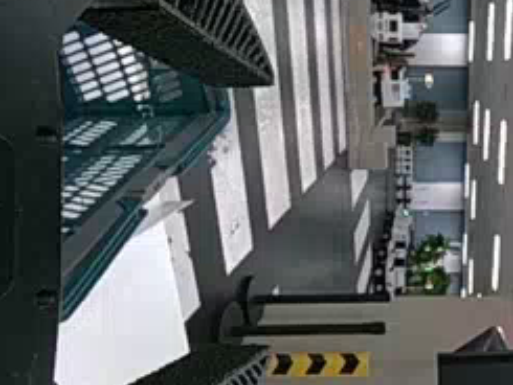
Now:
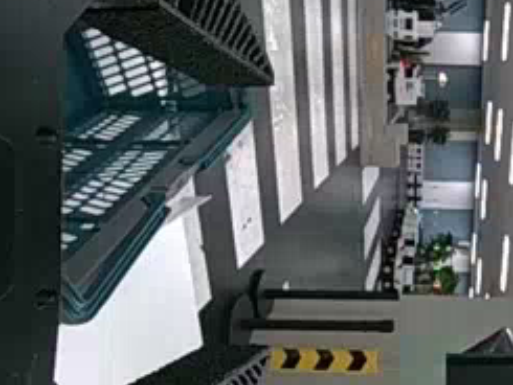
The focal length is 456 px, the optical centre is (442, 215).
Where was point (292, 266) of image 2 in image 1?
[282, 271]
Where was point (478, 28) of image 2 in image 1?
[463, 29]
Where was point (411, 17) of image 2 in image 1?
[396, 19]
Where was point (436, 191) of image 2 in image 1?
[426, 192]
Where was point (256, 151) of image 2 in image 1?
[242, 156]
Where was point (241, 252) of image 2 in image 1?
[230, 258]
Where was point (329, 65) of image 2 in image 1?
[314, 69]
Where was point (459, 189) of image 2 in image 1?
[449, 190]
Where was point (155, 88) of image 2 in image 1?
[131, 93]
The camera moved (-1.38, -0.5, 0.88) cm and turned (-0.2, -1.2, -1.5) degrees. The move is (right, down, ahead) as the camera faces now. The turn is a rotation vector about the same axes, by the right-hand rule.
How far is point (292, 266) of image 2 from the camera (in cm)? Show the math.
In image 1: (282, 271)
Lens distortion: small
Without the rotation = (282, 271) rotated by (0.2, 1.2, 1.5) degrees = (291, 265)
Parallax in x = 291 - 292 = -1 px, too small to triangulate
Estimated depth ≈ 354.4 cm
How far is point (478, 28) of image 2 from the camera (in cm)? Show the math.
In image 1: (463, 29)
Lens distortion: small
Without the rotation = (463, 29) rotated by (0.2, 1.2, 1.5) degrees = (478, 28)
Parallax in x = 478 - 478 = 0 px, too small to triangulate
Estimated depth ≈ 1319.5 cm
